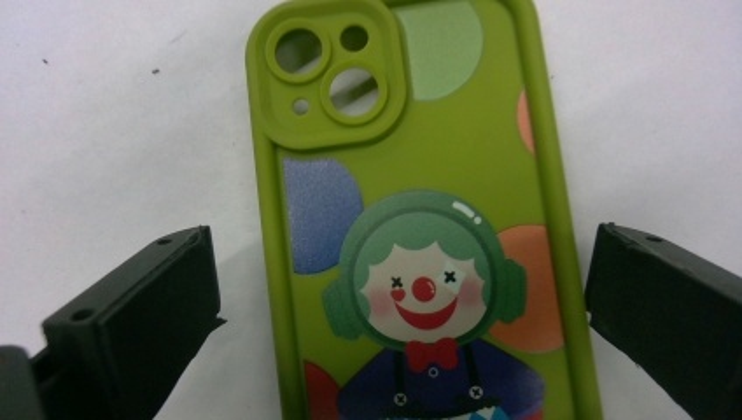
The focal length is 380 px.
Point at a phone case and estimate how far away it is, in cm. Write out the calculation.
Location: (426, 289)
Edges: (262, 229), (565, 197)
Span in pixels = √((565 - 262)² + (229 - 197)²) = 305 px
Physical span ≈ 7.6 cm
Depth = focal length × physical span / span in pixels = 380 × 7.6 / 305 = 9.5 cm
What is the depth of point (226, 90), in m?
0.113
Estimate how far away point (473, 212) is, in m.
0.094
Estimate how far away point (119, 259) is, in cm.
11.2
